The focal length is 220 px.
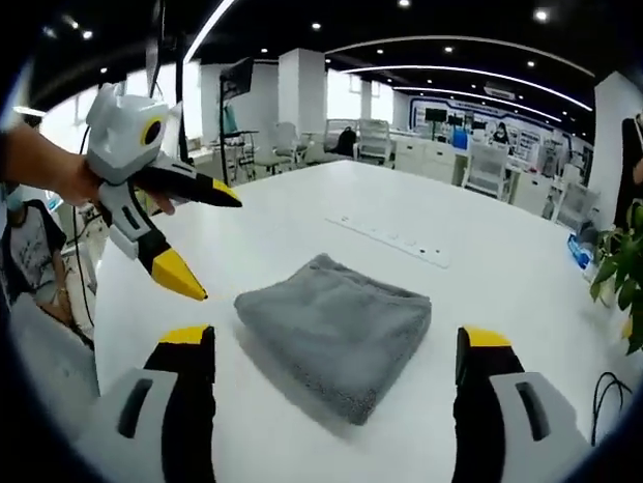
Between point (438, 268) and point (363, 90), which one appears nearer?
point (438, 268)

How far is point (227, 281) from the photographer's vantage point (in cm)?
33.6

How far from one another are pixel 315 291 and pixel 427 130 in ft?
20.691

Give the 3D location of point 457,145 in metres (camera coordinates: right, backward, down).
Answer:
(1.984, -2.537, -1.394)

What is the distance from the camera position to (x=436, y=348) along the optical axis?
21.9 centimetres

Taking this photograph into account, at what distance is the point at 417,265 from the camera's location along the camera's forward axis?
0.362 metres

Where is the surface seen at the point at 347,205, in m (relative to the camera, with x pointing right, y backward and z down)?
(0.072, -0.597, -0.099)

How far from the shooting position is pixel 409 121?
6.280m

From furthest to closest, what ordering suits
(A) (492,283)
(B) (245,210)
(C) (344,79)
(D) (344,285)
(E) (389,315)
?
(C) (344,79), (B) (245,210), (A) (492,283), (D) (344,285), (E) (389,315)

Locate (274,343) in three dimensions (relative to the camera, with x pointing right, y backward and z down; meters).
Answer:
(-0.048, -0.203, 0.104)

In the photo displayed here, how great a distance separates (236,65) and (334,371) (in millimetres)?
2227

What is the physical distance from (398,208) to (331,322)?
1.459 ft

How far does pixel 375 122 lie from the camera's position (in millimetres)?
2585

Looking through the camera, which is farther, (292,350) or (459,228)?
(459,228)

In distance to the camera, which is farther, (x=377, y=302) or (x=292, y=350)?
(x=377, y=302)

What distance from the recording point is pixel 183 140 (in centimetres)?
73.9

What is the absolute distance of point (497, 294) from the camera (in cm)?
27.5

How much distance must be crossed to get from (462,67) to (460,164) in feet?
11.288

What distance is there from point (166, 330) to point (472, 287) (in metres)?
0.483

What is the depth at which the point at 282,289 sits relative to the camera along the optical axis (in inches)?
10.41

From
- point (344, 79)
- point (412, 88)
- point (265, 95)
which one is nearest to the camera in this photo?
point (265, 95)

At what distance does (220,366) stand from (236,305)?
0.080 metres

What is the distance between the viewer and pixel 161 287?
0.310m
